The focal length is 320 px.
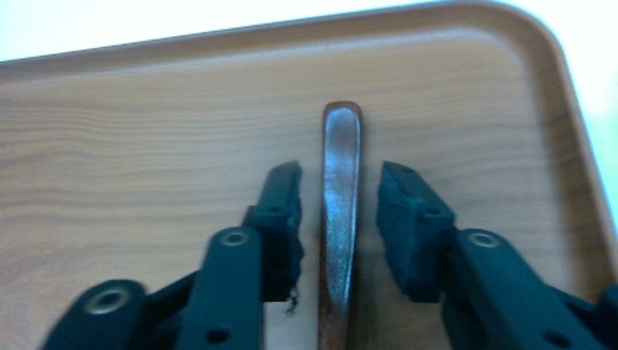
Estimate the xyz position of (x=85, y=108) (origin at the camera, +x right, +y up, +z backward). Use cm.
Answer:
(-12.6, 3.7, -17.8)

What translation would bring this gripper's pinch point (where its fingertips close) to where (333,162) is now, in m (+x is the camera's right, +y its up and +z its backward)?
(0.001, 0.011, -0.010)

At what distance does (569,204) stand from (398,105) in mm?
67

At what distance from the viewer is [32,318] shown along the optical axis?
133 millimetres

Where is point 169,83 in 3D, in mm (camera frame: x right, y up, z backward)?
(-74, 49, -169)

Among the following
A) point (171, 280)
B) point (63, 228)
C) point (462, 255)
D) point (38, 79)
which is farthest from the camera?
point (38, 79)

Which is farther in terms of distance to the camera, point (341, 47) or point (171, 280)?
point (341, 47)

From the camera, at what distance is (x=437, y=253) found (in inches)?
2.93

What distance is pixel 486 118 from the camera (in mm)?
120

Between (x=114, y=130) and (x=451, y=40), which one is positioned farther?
(x=114, y=130)

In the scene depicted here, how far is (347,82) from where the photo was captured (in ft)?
0.465

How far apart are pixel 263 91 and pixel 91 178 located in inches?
3.78

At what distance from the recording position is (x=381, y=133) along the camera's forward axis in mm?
128

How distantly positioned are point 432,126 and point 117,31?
204 mm

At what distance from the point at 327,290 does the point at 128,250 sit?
8.8cm

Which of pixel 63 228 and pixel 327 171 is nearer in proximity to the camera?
pixel 327 171

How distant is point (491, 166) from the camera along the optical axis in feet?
0.369

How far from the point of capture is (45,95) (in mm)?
191

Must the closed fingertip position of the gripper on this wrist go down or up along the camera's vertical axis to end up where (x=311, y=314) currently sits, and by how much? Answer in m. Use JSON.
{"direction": "down", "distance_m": 0.041}

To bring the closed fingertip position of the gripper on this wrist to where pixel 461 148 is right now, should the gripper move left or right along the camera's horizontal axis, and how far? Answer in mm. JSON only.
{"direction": "right", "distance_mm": 48}

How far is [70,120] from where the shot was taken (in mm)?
177

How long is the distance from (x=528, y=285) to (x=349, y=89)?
4.09 inches

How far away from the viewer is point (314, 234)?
11.8cm

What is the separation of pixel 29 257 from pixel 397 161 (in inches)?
6.72

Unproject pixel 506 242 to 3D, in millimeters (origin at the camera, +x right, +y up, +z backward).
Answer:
(43, -15, -68)

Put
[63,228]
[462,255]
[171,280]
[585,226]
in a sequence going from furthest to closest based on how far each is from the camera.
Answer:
[63,228]
[171,280]
[585,226]
[462,255]

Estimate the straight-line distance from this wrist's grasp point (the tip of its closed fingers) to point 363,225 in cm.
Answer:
1.7
